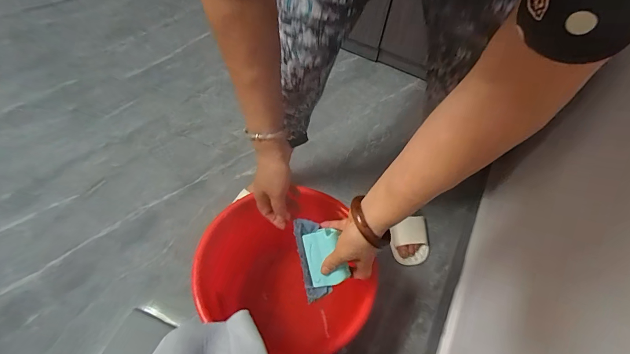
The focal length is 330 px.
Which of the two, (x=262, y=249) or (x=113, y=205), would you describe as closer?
(x=262, y=249)

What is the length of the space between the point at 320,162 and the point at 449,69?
627 millimetres

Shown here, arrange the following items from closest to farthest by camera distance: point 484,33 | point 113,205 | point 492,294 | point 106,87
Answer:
point 484,33 → point 492,294 → point 113,205 → point 106,87

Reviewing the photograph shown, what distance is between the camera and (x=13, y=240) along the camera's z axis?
2.961ft

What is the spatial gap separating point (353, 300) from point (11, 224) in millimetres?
984

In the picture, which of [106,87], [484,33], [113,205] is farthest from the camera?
[106,87]

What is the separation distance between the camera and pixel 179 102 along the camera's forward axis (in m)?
1.228

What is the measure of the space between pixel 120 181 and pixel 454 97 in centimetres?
103.4

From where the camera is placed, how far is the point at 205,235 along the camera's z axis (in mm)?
600

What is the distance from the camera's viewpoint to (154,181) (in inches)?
40.68

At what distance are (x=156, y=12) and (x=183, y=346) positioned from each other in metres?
1.748

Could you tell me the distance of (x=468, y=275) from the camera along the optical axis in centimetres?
78.0

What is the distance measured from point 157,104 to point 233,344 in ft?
3.692

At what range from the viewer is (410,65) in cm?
142.5

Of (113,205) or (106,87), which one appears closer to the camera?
(113,205)

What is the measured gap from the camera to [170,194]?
3.333 ft

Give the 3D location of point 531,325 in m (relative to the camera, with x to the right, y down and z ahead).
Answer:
(0.310, 0.212, 0.465)

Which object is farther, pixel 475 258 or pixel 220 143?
pixel 220 143

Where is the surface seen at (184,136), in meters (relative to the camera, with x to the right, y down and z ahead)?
(-0.460, -0.142, 1.145)

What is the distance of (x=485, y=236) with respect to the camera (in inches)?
31.07

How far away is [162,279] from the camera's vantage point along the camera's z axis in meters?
0.856

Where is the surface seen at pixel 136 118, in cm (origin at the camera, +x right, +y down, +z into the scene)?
(-64.4, -21.2, 117.5)

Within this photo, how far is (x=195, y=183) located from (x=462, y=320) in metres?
0.831
